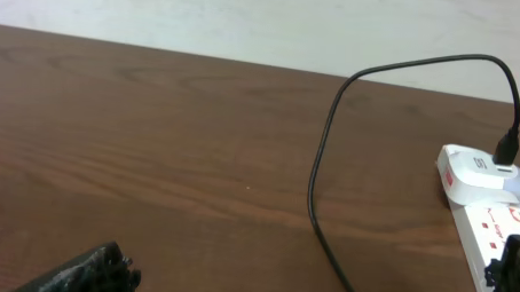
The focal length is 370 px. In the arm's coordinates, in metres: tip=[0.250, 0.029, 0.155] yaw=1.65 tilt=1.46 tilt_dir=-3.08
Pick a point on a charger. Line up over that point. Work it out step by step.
Charger: at (506, 148)
Spot straight below the gripper: below the picture
Gap right in the picture ~ 0.195 m
Gap up in the picture ~ 0.228 m
Picture right, in the arm's axes = (cos(yaw), sin(yaw)) = (cos(1.65), sin(1.65)) = (-0.079, 0.997)
Picture up, in the arm's axes = (-sin(yaw), cos(yaw)) = (-0.997, -0.079)
Move = gap right * picture right + gap up * picture up = 0.195 * (-0.079, 0.997) + 0.228 * (-0.997, -0.079) = (-0.243, 0.176) m
Goal = tip + move = (0.250, 0.029) + (-0.243, 0.176) = (0.007, 0.205) m
Distance to move = sqrt((-0.243)**2 + 0.176**2) = 0.300 m
Lined up already (within 0.02 m)? 0.300 >= 0.02, so no
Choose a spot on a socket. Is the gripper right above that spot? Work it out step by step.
Socket: at (491, 220)
Spot straight below the gripper: below the picture
Gap right in the picture ~ 0.174 m
Gap up in the picture ~ 0.177 m
Picture right, in the arm's axes = (cos(yaw), sin(yaw)) = (cos(1.65), sin(1.65)) = (-0.079, 0.997)
Picture up, in the arm's axes = (-sin(yaw), cos(yaw)) = (-0.997, -0.079)
Move = gap right * picture right + gap up * picture up = 0.174 * (-0.079, 0.997) + 0.177 * (-0.997, -0.079) = (-0.190, 0.159) m
Goal = tip + move = (0.250, 0.029) + (-0.190, 0.159) = (0.060, 0.188) m
Distance to move = sqrt((-0.190)**2 + 0.159**2) = 0.248 m
Lined up (within 0.02 m)? 0.248 >= 0.02, so no
